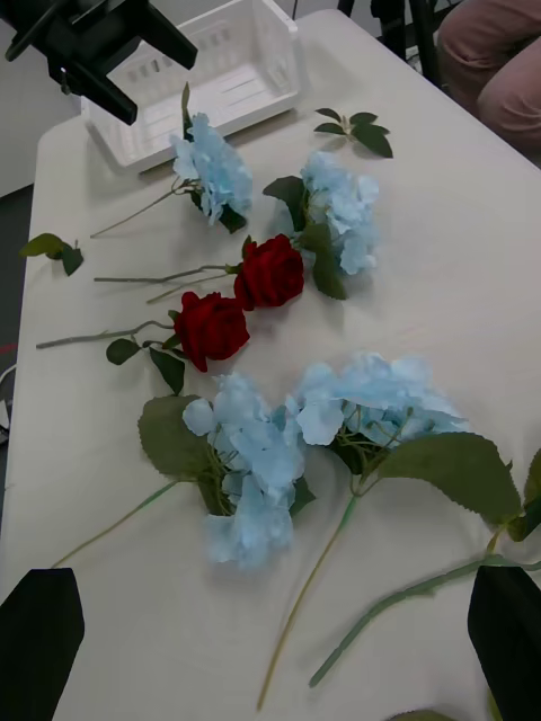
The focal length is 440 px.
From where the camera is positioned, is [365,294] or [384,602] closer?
[384,602]

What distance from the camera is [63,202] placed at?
2.659ft

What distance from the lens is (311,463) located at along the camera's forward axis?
41.8cm

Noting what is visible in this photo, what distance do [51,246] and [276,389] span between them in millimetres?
460

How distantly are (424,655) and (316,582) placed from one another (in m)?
0.091

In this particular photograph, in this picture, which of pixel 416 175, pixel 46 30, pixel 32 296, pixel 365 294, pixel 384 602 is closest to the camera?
pixel 384 602

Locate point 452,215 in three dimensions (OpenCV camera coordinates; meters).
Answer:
(0.231, -0.180, 0.541)

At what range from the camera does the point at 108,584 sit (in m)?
0.405

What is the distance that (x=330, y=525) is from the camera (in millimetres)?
383

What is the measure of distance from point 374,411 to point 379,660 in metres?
0.183

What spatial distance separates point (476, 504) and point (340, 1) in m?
1.292

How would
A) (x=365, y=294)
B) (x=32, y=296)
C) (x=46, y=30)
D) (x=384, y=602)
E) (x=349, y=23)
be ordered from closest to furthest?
(x=384, y=602), (x=46, y=30), (x=365, y=294), (x=32, y=296), (x=349, y=23)

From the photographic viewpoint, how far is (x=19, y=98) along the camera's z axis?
7.232ft

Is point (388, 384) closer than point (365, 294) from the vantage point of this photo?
Yes

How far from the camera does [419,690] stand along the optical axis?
0.307 m

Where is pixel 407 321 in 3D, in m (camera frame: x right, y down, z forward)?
(0.153, -0.043, 0.475)

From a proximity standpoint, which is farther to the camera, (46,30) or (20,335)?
(20,335)

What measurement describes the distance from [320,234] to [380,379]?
22.5 centimetres

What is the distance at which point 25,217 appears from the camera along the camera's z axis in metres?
2.447

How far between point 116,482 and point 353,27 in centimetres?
97.8

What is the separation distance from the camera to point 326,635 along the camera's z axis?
33.9cm

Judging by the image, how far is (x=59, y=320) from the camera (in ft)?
2.063

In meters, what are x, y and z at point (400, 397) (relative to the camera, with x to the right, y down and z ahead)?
(0.106, 0.027, 0.345)
